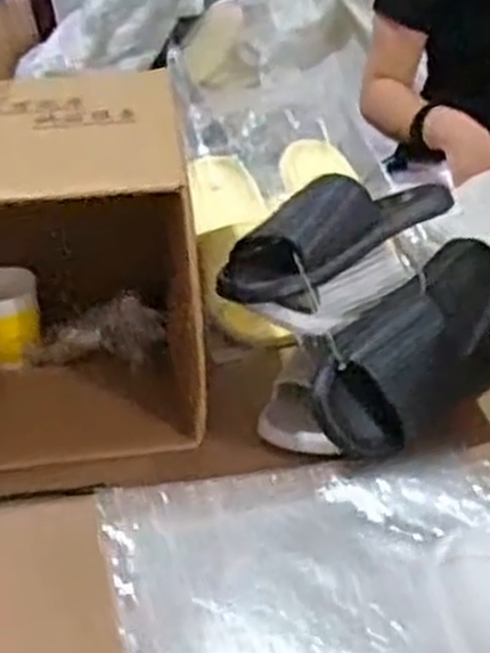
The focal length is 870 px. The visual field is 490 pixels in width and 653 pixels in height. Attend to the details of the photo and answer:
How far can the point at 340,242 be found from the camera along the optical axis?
0.757 meters

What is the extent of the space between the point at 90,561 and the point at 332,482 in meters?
0.205

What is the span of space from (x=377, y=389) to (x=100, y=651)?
307 millimetres

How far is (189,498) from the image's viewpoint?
682 mm

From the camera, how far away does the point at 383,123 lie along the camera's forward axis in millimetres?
1374

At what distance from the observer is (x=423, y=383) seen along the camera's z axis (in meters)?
0.739

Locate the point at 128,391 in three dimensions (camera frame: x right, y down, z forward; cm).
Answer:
(-11.1, 6.3, 84.8)

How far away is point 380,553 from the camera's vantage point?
64.0cm

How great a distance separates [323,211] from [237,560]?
1.004 ft

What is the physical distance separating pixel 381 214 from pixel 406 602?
0.344m

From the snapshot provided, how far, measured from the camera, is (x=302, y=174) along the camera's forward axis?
1072 mm

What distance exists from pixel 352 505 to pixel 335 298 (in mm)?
186

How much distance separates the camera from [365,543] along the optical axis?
650mm

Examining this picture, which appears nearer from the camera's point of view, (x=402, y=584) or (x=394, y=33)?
(x=402, y=584)

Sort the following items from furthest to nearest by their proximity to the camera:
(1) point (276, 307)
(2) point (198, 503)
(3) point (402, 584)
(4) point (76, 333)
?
(4) point (76, 333) > (1) point (276, 307) > (2) point (198, 503) > (3) point (402, 584)

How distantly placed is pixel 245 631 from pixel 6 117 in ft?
1.574

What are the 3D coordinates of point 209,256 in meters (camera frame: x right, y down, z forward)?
(-0.037, -0.072, 0.944)

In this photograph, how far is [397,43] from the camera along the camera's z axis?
142.3 centimetres

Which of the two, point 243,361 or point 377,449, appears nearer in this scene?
point 377,449

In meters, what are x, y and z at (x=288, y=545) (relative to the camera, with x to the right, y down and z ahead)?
(0.033, 0.168, 0.654)

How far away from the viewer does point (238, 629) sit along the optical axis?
1.922 ft

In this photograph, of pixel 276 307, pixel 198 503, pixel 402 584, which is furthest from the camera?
pixel 276 307

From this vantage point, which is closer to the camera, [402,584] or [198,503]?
[402,584]
